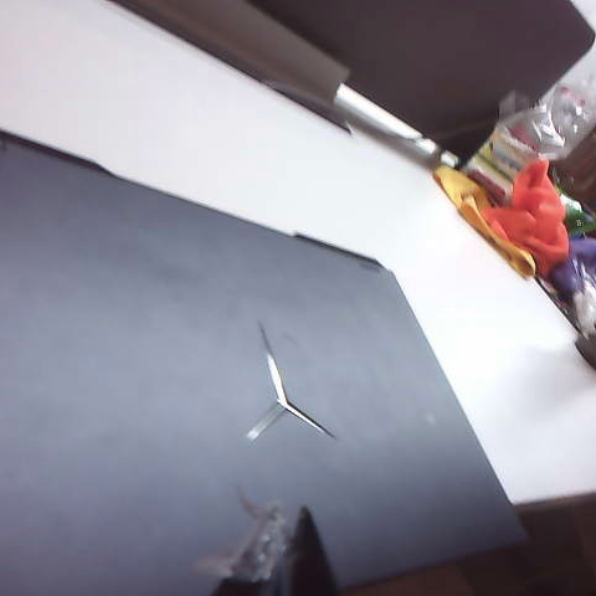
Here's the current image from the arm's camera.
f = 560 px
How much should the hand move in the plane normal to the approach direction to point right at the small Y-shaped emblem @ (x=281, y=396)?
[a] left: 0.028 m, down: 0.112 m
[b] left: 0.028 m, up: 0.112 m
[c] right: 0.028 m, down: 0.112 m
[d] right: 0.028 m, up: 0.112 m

[a]

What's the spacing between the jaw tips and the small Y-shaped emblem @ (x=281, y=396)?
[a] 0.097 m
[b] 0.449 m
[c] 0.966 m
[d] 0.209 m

[d]

